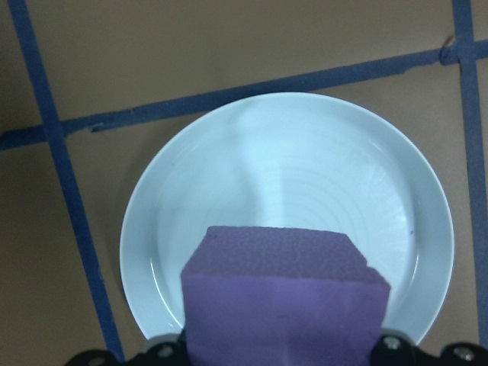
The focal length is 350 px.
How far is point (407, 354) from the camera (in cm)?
10.5
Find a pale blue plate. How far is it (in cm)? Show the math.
Pixel: (290, 168)
Edge pixels: (125, 214), (452, 219)
Span in the image = sqrt((452 - 125)**2 + (219 - 214)**2) = 327 px
Real span ~ 18.8 cm
Distance from the camera = focal length * real span / span in the image = 350 * 18.8 / 327 = 20.1 cm
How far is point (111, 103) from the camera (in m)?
0.200
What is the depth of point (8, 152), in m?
0.204
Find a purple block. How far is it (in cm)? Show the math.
Pixel: (282, 282)
Edge pixels: (183, 296), (389, 296)
Span in the image = 389 - 183 = 206 px
Real span ~ 6.0 cm
Distance from the camera = focal length * real span / span in the image = 350 * 6.0 / 206 = 10.2 cm
